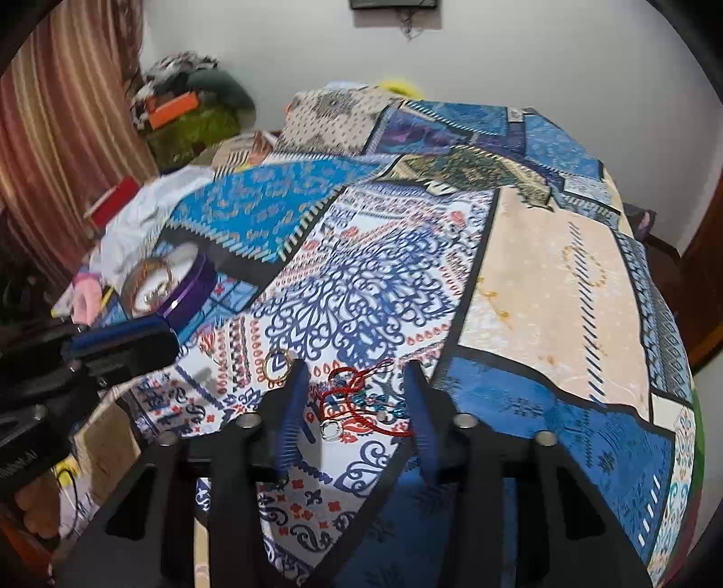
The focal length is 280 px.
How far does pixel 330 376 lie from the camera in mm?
136

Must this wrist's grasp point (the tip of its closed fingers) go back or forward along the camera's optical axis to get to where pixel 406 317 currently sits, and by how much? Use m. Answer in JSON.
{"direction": "forward", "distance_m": 0.023}

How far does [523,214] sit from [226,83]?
164.8cm

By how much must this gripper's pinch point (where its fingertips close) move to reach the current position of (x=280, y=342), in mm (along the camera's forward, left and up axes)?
(23, 41, 12)

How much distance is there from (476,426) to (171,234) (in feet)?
1.203

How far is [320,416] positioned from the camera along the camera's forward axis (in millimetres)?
122

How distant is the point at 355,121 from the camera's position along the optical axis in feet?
1.659

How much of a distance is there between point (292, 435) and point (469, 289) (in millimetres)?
131

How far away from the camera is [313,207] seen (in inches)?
11.06

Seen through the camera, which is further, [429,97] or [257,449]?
[429,97]

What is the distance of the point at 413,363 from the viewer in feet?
0.382

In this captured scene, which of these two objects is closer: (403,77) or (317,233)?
(317,233)

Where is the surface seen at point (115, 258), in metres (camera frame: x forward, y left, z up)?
(0.554, 0.651, 0.112)

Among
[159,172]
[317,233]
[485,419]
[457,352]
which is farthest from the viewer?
[159,172]

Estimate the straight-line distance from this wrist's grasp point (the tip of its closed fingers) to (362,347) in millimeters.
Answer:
18

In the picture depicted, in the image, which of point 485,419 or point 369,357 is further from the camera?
point 369,357

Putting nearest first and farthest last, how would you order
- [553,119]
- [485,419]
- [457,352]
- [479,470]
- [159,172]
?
[479,470] < [485,419] < [457,352] < [553,119] < [159,172]

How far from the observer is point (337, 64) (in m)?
1.046

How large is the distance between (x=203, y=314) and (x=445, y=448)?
0.218 meters

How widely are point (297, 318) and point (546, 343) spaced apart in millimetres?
149

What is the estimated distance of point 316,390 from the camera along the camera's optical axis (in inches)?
5.22

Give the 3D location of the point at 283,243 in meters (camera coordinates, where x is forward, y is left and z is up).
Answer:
(0.263, 0.067, 0.055)

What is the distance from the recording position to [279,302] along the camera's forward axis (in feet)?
0.551

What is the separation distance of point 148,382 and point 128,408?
0.023 m

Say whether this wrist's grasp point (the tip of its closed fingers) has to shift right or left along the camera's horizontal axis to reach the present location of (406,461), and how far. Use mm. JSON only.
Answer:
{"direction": "right", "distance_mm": 22}

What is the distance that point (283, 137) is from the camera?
55.2 cm

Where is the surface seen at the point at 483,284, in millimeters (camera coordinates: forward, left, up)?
(162, -82, 9)
